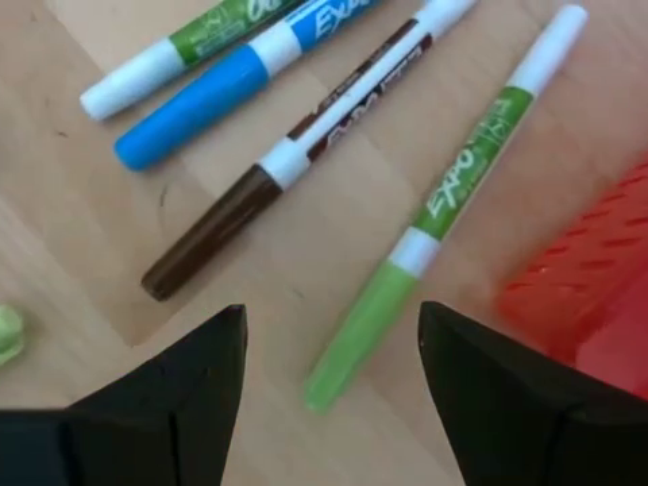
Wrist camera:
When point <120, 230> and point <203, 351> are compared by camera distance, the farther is point <120, 230>.
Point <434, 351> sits 9.8 centimeters from the camera.
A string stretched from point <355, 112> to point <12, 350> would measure 11.8 centimeters.
